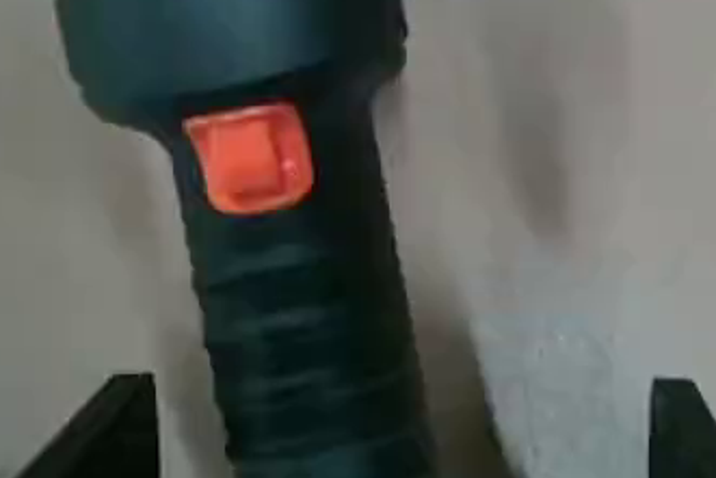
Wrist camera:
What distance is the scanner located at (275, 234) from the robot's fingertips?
5.6 centimetres

